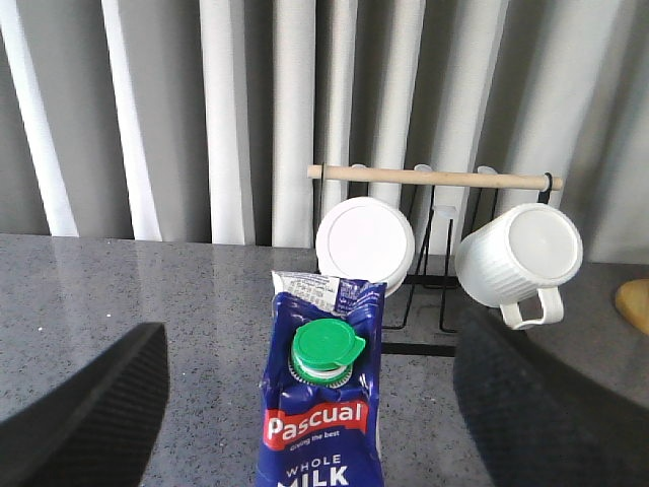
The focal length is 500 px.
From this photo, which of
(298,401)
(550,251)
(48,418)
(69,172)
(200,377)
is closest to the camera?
(48,418)

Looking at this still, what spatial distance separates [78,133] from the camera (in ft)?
2.061

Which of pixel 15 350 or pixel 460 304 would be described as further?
pixel 460 304

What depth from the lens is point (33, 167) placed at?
0.674m

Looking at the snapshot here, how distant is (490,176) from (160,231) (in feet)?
1.414

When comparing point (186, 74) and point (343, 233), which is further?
point (186, 74)

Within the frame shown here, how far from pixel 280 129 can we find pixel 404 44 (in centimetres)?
17.2

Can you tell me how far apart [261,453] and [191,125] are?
1.576ft

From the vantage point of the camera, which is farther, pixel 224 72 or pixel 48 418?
pixel 224 72

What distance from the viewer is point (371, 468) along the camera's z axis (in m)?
0.218

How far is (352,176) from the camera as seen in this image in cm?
48.5

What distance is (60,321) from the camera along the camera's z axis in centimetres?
53.3

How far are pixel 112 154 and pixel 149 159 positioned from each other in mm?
77

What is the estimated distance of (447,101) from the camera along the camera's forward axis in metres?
0.594

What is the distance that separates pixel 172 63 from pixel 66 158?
0.611 feet

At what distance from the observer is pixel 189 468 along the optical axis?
0.389m

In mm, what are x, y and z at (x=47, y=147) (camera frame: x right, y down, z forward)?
(-344, -91, 620)

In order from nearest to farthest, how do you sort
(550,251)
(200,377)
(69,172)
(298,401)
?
(298,401), (550,251), (200,377), (69,172)

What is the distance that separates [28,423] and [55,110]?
624 mm

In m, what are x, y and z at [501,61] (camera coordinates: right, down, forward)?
(0.206, -0.187, 0.585)

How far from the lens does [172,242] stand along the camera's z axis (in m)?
0.686

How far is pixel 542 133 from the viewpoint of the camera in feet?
1.984

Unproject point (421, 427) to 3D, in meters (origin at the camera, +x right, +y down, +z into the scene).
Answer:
(0.083, 0.178, 0.432)
